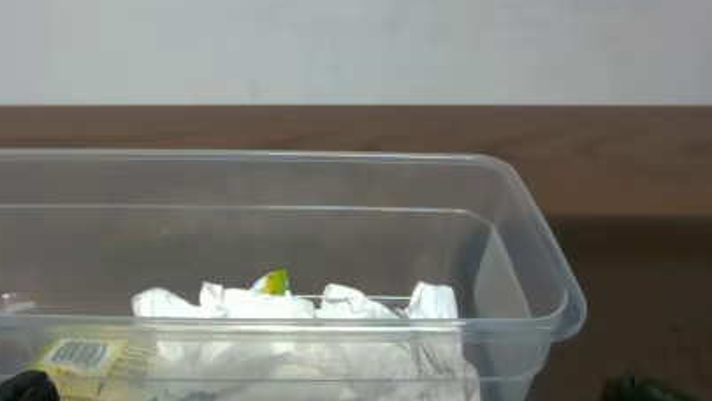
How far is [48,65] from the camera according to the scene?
0.57 meters

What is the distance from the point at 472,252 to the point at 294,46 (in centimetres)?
33.6

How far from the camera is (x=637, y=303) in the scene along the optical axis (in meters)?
0.36

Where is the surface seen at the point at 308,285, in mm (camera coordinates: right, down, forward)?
(-29, 52, 350)

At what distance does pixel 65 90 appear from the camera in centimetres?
58.6

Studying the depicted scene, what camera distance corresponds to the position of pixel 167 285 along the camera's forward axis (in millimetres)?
345

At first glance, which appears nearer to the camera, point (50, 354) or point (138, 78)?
point (50, 354)

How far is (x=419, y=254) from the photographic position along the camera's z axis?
1.114 ft

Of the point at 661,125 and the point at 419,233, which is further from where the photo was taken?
the point at 661,125

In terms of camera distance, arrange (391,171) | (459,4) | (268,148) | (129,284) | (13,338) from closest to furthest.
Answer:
1. (13,338)
2. (391,171)
3. (129,284)
4. (268,148)
5. (459,4)

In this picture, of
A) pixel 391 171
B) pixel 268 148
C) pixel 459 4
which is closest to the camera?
pixel 391 171

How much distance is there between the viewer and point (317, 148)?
1.747ft

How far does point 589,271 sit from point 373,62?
0.31 metres

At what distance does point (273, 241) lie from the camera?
0.33m

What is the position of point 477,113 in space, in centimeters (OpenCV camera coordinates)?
(12.7, -9.2, 61.0)

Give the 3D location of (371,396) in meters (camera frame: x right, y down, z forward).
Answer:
(0.006, 0.080, 0.234)

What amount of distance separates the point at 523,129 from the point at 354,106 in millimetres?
175

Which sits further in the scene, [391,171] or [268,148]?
[268,148]

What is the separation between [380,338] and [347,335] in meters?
0.01

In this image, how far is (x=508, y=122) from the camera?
1.952 feet

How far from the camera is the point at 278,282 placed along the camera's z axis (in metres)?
0.33

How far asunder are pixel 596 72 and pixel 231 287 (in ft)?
1.52

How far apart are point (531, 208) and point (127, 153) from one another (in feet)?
0.69
